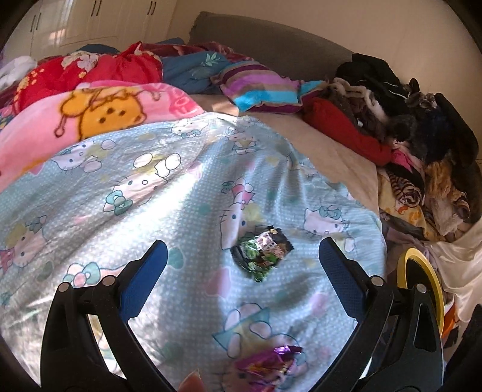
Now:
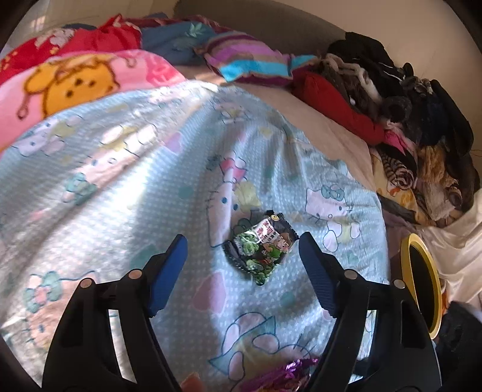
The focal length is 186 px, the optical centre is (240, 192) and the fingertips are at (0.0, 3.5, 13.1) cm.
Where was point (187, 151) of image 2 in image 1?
[206, 177]
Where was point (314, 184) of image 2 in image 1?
[312, 205]
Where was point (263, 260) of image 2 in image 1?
[262, 263]
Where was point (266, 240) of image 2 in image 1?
[265, 248]
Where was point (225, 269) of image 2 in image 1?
[231, 267]
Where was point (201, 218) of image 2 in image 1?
[215, 230]
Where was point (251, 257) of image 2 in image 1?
[252, 260]
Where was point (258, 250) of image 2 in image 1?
[259, 255]
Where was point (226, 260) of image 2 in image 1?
[232, 261]
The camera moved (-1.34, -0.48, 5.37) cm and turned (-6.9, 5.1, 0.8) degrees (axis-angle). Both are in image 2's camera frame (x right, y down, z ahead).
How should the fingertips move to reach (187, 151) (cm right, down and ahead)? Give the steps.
In image 1: (206, 177)
Lens distortion: small
Corrected for the turn = (206, 177) rotated by (6.9, -5.1, -0.8) degrees = (187, 154)
Disparity in y = 154 - 151 = 3 px, too small to triangulate
Estimated depth ≈ 22.4 cm
Right of the camera ≈ -6.7 cm
Down from the camera ≈ -5.1 cm
From the fingertips = (right, down, depth) - fingertips = (-6.7, -5.1, 22.4) - (0.0, 3.5, 13.1) = (-6.7, -8.6, 9.3) cm
Between the fingers? no
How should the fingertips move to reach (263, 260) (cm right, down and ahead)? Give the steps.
In image 1: (262, 263)
Lens distortion: small
Corrected for the turn = (262, 263) rotated by (6.9, -5.1, -0.8) degrees = (246, 238)
Disparity in y = 238 - 260 = -22 px
Pixels from centre = 238 - 192 = 46 px
Depth = (focal length * move down - pixels from centre * move ahead) / disparity = (186 * (-0.48) - 46 * 5.37) / (-22) = (-89.28 - 247.02) / (-22) = -336.3 / (-22) = 15.3 cm
Right of the camera ≈ 2.0 cm
Down from the camera ≈ 6.0 cm
From the fingertips = (right, down, depth) - fingertips = (2.0, 6.0, 15.3) - (0.0, 3.5, 13.1) = (2.0, 2.5, 2.2) cm
Between the fingers? no
